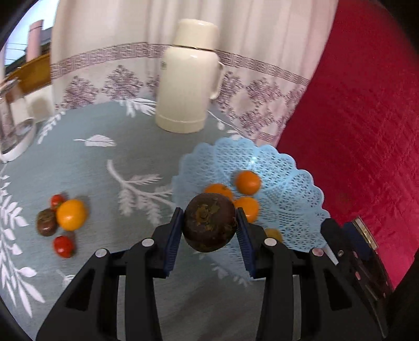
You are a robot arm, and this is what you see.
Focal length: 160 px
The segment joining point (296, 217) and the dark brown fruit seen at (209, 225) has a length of 17.6 centimetres.
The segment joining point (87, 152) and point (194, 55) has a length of 26.8 centimetres.
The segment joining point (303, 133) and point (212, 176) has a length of 91.6 centimetres.
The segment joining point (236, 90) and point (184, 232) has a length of 70.6 centimetres.
